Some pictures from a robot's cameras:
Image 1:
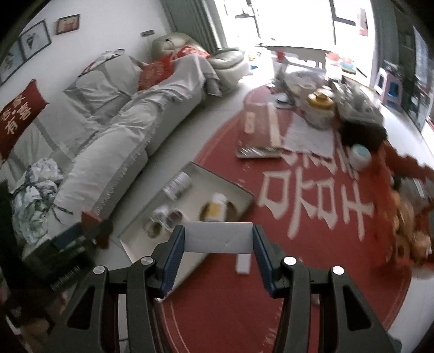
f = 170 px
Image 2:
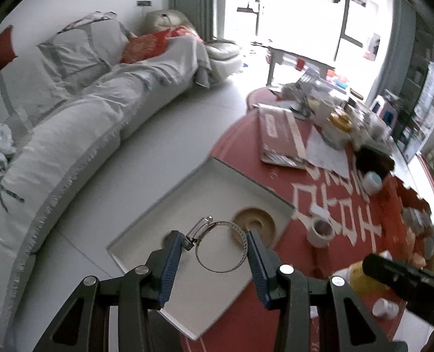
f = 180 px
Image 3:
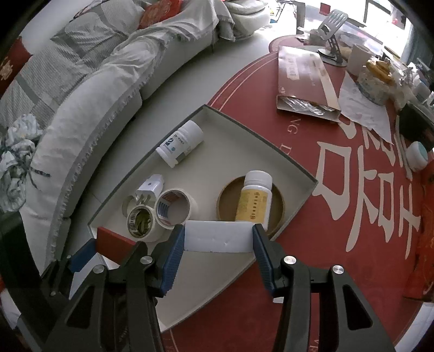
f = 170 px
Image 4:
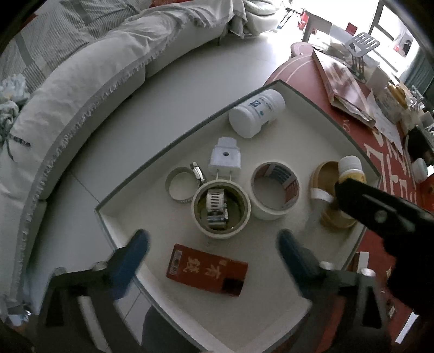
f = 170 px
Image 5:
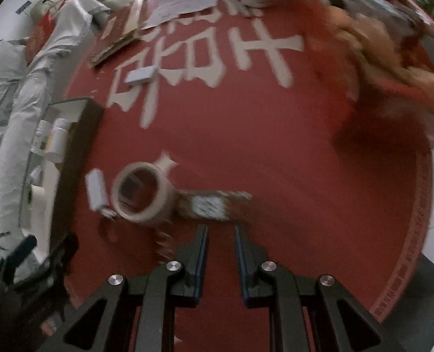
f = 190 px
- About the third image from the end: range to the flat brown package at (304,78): 25.8 cm
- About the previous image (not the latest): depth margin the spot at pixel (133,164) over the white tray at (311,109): 49.3 cm
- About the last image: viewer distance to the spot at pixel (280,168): 14.5 cm
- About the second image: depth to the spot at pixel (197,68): 134.6 cm
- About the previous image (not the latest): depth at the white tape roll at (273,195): 16.2 cm
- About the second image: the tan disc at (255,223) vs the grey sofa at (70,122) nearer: the tan disc
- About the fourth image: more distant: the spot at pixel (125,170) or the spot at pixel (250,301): the spot at pixel (125,170)
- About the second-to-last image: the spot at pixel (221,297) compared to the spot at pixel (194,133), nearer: the spot at pixel (221,297)
